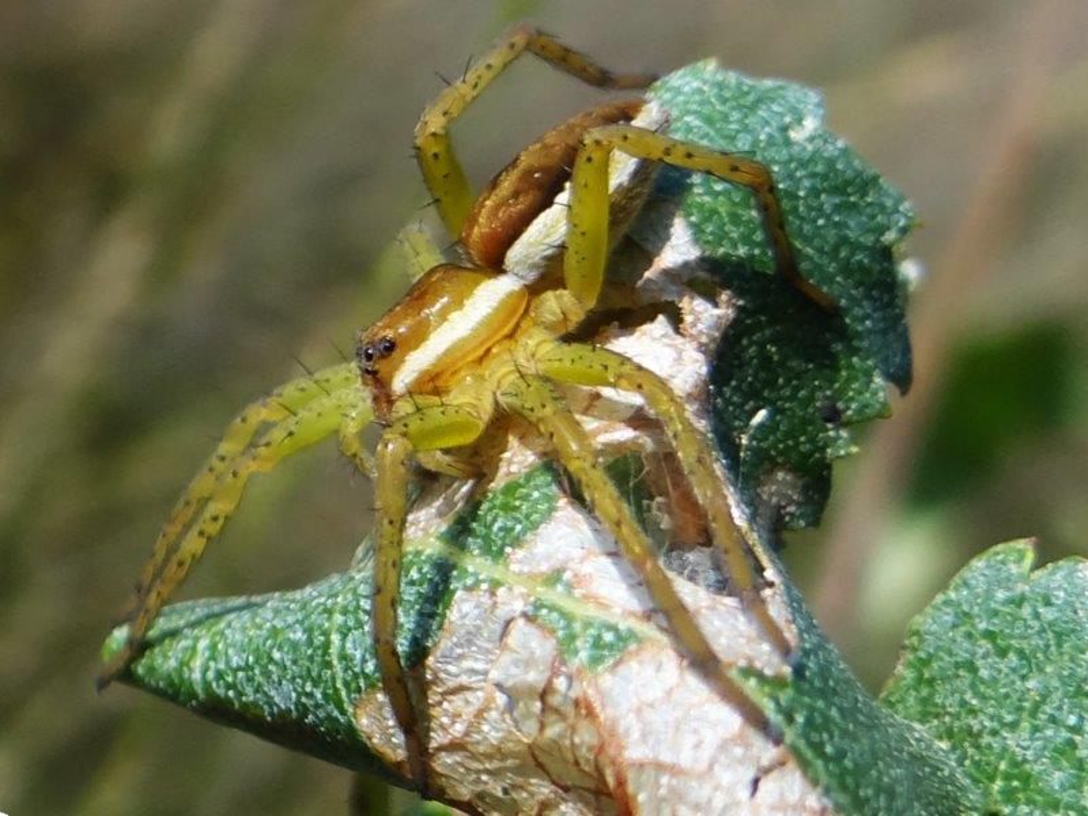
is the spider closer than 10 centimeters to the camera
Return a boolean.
true
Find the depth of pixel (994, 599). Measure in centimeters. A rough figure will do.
approx. 5 centimeters
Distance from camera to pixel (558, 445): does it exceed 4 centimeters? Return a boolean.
true
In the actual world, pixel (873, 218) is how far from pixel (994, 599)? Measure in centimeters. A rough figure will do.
approx. 1 centimeter
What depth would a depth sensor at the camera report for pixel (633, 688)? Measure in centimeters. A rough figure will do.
approx. 5 centimeters
